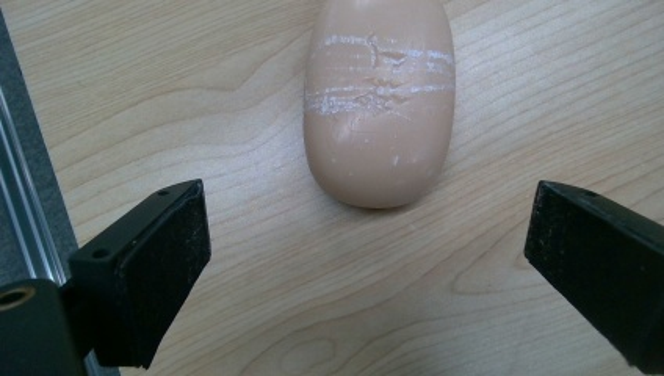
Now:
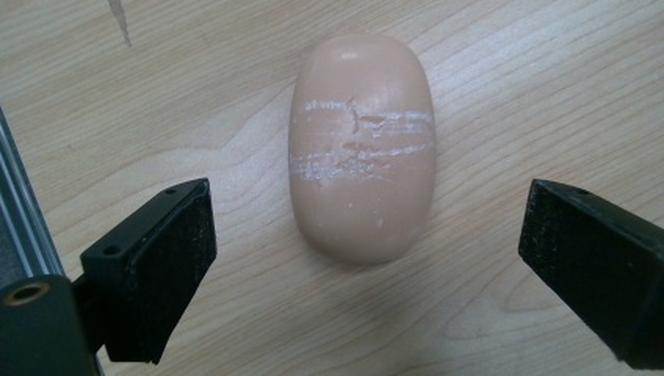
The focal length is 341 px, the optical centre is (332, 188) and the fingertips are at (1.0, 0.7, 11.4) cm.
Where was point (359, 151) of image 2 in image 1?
[378, 87]
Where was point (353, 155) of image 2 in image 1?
[371, 91]
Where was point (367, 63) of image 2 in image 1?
[390, 1]
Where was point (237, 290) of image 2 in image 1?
[242, 235]
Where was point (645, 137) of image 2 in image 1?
out of view
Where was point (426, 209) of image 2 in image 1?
[443, 152]
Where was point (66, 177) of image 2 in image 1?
[74, 113]
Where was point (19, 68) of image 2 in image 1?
[32, 1]
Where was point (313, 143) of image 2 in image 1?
[332, 77]
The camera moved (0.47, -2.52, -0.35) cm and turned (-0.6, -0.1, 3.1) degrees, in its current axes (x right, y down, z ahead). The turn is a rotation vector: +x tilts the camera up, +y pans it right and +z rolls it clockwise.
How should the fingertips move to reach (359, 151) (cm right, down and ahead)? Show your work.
In image 1: (378, 87)
Lens distortion: small
Corrected for the turn = (378, 87) rotated by (0.6, 0.1, -3.1) degrees = (373, 81)
Parallax in y = 81 - 151 = -70 px
Pixels from centre = 81 - 188 = -107 px
Depth = (focal length × move down - pixels from centre × move ahead) / parallax = (341 × (-2.52) - (-107) × (-0.35)) / (-70) = (-859.32 - 37.45) / (-70) = -896.77 / (-70) = 12.8 cm
Right of the camera = (x - centre x) × depth / focal length = (359 - 332) × 12.8 / 341 = 1.0 cm
Down from the camera = (y - centre y) × depth / focal length = (151 - 188) × 12.8 / 341 = -1.4 cm
Offset = (right, down, depth) - fingertips = (1.0, -1.4, 12.8) - (1.0, 0.7, 11.4) = (0.0, -2.1, 1.4) cm
Between the fingers? no
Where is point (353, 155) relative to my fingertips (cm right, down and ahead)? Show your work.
In image 1: (371, 91)
Lens distortion: small
Corrected for the turn = (371, 91) rotated by (0.6, 0.1, -3.1) degrees = (366, 85)
Parallax in y = 85 - 155 = -70 px
Pixels from centre = 85 - 188 = -103 px
Depth = (focal length × move down - pixels from centre × move ahead) / parallax = (341 × (-2.52) - (-103) × (-0.35)) / (-70) = (-859.32 - 36.05) / (-70) = -895.37 / (-70) = 12.8 cm
Right of the camera = (x - centre x) × depth / focal length = (353 - 332) × 12.8 / 341 = 0.8 cm
Down from the camera = (y - centre y) × depth / focal length = (155 - 188) × 12.8 / 341 = -1.2 cm
Offset = (right, down, depth) - fingertips = (0.8, -1.2, 12.8) - (1.0, 0.7, 11.4) = (-0.2, -1.9, 1.4) cm
Between the fingers? no
